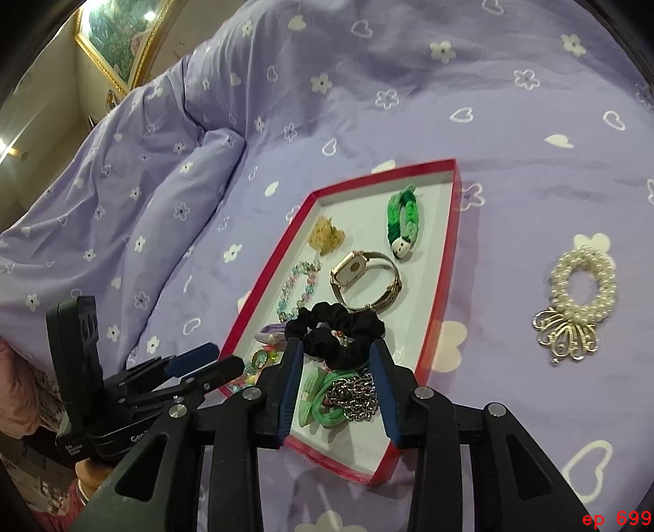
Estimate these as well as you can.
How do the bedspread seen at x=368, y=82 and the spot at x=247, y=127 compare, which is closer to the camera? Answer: the bedspread seen at x=368, y=82
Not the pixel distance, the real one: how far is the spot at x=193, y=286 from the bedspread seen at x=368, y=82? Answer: 50.7 cm
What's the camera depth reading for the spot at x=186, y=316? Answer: 39.2 cm
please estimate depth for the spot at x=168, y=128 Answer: 62.8 cm
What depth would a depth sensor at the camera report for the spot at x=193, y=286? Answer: 44.2 cm
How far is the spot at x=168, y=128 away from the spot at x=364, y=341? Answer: 95.1 cm
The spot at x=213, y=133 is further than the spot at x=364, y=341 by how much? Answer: 44.9 cm
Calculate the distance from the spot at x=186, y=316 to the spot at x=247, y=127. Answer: 53.1 cm
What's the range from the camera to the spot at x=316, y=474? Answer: 13.7 cm
